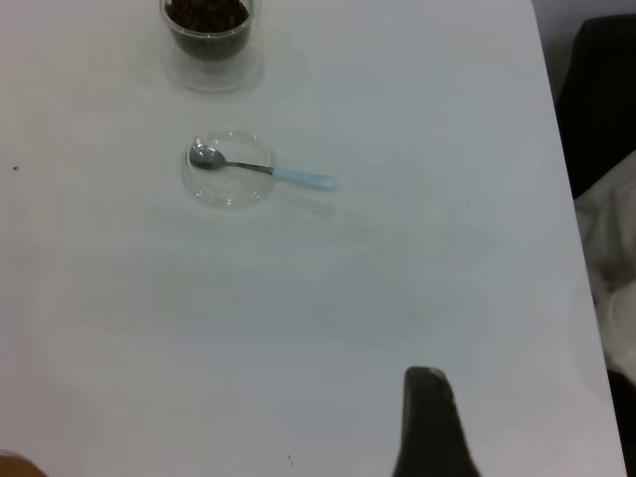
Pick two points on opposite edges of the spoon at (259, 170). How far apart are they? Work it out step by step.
True span: about 13.8 cm
Edge pixels: (188, 152), (333, 189)
Apparent span = sqrt((333 - 188)^2 + (189 - 152)^2) = 150 px
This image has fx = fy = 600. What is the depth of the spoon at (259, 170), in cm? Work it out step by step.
Depth = focal length * true span / apparent span = 600 * 13.8 / 150 = 55.2 cm
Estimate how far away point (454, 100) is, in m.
0.630
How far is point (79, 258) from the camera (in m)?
0.504
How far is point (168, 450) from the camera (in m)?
0.435
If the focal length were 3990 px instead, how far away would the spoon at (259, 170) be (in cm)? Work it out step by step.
Depth = focal length * true span / apparent span = 3990 * 13.8 / 150 = 367.1 cm
